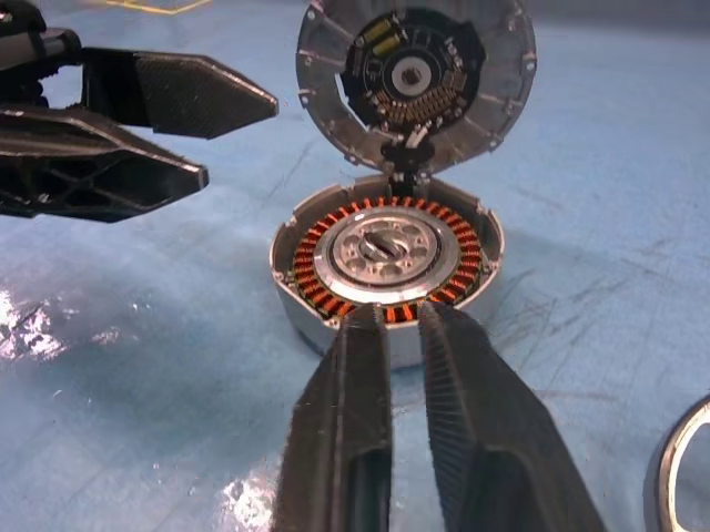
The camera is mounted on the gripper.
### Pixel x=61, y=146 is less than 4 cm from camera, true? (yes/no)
no

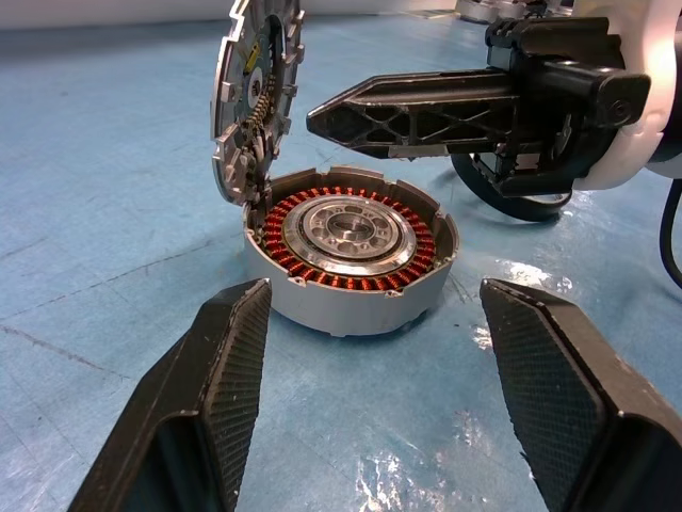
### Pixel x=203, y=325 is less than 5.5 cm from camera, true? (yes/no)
no

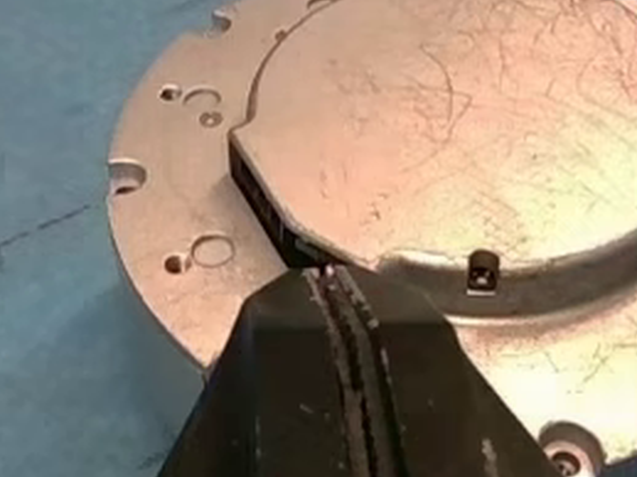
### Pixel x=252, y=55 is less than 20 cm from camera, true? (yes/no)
yes

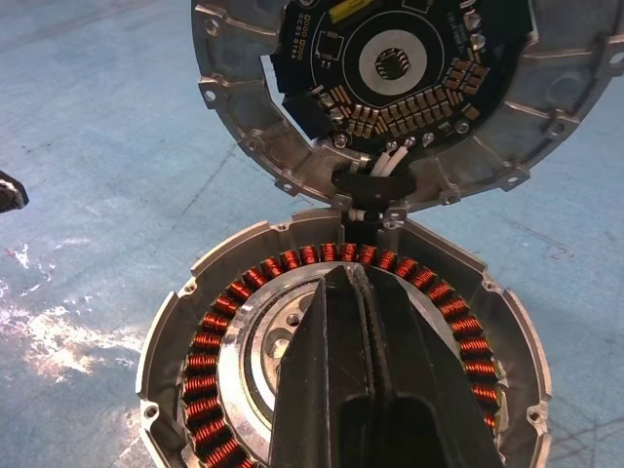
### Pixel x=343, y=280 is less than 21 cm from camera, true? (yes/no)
yes

